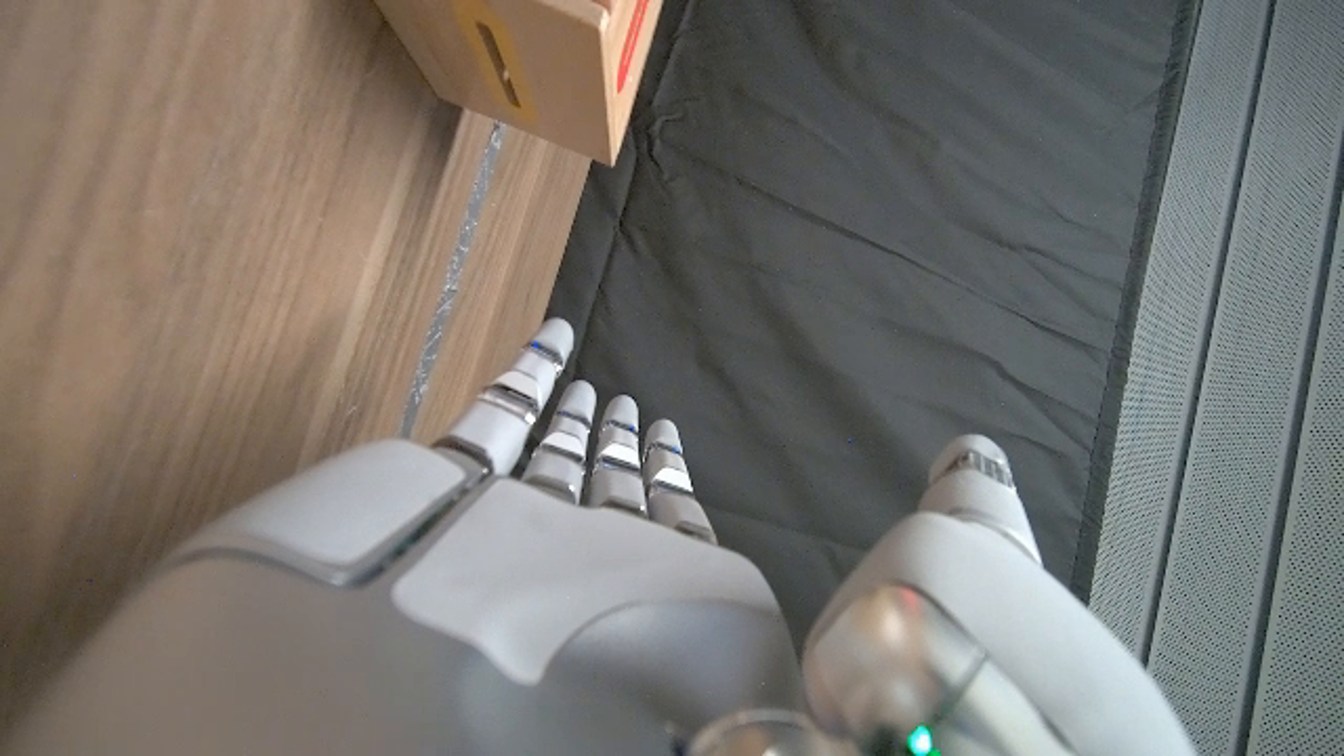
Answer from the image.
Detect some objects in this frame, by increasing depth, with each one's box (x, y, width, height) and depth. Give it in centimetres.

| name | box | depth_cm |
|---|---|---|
| wooden box | [376, 0, 286, 164] | 17.2 |
| black fabric sheet | [550, 0, 630, 640] | 63.7 |
| gray perforated metal panel | [1090, 0, 178, 655] | 135.6 |

